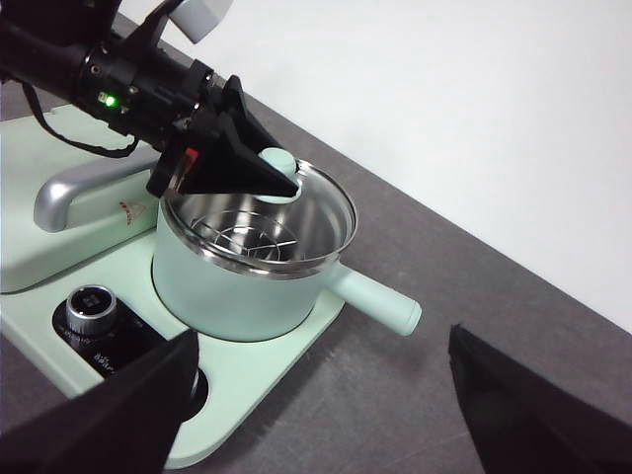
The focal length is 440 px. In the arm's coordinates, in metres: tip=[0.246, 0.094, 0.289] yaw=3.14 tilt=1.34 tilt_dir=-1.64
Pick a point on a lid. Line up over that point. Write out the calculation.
Lid: at (281, 163)
Where the gripper would land: below the image
Error right in the image ≈ -0.015 m
Error up in the image ≈ 0.229 m
Image right, in the arm's axes = (cos(yaw), sin(yaw)) = (cos(3.14), sin(3.14)) = (-1.000, 0.002)
Image up, in the arm's axes = (-sin(yaw), cos(yaw)) = (-0.002, -1.000)
Move = error right * image right + error up * image up = -0.015 * (-1.000, 0.002) + 0.229 * (-0.002, -1.000) = (0.015, -0.229) m
Target = tip + move = (0.246, 0.094) + (0.015, -0.229) = (0.261, -0.135) m
Length of the move = sqrt(0.015^2 + (-0.229)^2) = 0.229 m
Lined up before moving (within 0.02 m)? 0.229 >= 0.02, so no
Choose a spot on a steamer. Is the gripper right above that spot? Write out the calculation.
Steamer: at (228, 286)
Where the gripper would land: below the image
Error right in the image ≈ -0.031 m
Error up in the image ≈ 0.157 m
Image right, in the arm's axes = (cos(yaw), sin(yaw)) = (cos(3.14), sin(3.14)) = (-1.000, 0.002)
Image up, in the arm's axes = (-sin(yaw), cos(yaw)) = (-0.002, -1.000)
Move = error right * image right + error up * image up = -0.031 * (-1.000, 0.002) + 0.157 * (-0.002, -1.000) = (0.031, -0.157) m
Target = tip + move = (0.246, 0.094) + (0.031, -0.157) = (0.277, -0.063) m
Length of the move = sqrt(0.031^2 + (-0.157)^2) = 0.160 m
Lined up (within 0.02 m)? 0.160 >= 0.02, so no
